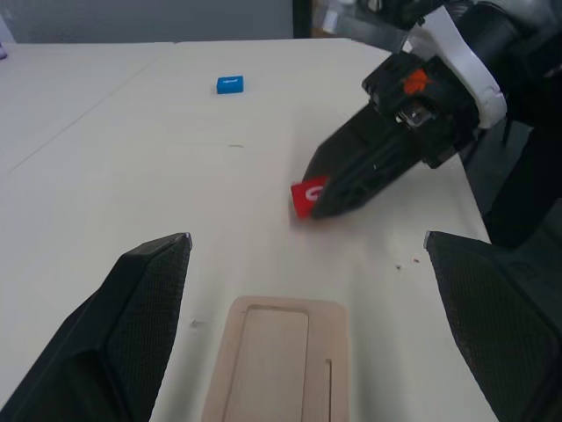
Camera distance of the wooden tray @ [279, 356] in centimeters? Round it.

17 cm

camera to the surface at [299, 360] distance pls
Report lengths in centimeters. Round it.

17 cm

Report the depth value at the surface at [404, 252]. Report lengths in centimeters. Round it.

22 cm

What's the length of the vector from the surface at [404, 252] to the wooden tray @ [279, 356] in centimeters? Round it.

10 cm

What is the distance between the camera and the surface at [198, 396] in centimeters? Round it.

16 cm

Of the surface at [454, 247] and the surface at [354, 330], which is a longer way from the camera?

the surface at [354, 330]

